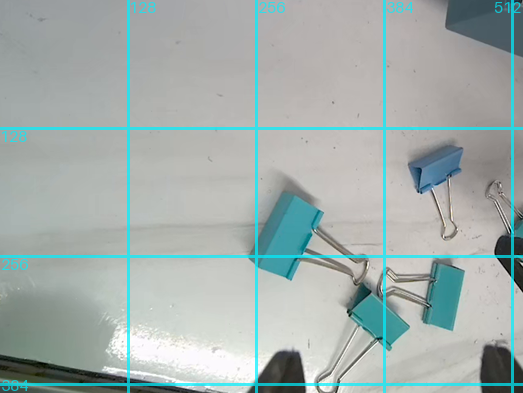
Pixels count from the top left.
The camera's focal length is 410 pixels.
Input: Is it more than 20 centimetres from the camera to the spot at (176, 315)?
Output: yes
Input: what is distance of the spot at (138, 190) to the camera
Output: 29.2 centimetres
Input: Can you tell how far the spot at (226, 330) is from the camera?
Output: 31.9 centimetres
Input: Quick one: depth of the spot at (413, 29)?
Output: 33.2 centimetres
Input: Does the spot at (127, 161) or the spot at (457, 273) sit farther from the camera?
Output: the spot at (457, 273)
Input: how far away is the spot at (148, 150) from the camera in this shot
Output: 29.0 centimetres
